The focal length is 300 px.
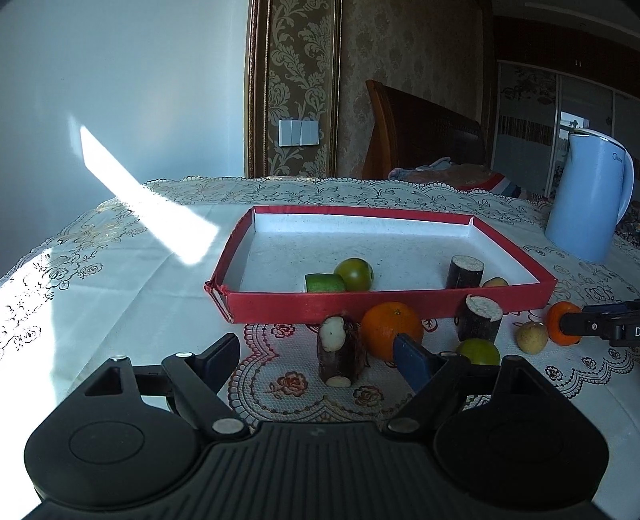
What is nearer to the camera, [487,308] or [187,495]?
[187,495]

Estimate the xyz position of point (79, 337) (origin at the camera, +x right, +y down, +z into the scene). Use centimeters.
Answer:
(-19.2, 5.7, 18.1)

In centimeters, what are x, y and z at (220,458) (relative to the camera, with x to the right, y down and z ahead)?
(-1.9, 3.8, 4.8)

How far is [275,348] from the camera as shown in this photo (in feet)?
0.655

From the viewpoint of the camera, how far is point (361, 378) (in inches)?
7.14

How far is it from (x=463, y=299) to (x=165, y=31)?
932 mm

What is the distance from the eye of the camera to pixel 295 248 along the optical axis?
34.1 centimetres

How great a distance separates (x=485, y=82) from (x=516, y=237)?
9.099ft

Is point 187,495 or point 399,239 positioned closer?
point 187,495

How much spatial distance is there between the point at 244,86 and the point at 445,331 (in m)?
0.836

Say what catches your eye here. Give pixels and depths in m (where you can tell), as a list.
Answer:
- light blue kettle (586, 196)
- red tray (384, 296): 0.208 m

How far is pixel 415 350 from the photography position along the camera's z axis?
0.113 m

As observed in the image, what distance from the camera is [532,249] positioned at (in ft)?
1.257

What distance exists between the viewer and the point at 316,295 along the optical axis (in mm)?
203

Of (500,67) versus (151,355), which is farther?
(500,67)

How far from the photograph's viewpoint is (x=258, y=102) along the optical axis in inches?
31.08

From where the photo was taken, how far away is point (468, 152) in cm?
199.2

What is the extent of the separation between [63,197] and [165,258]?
0.591 metres
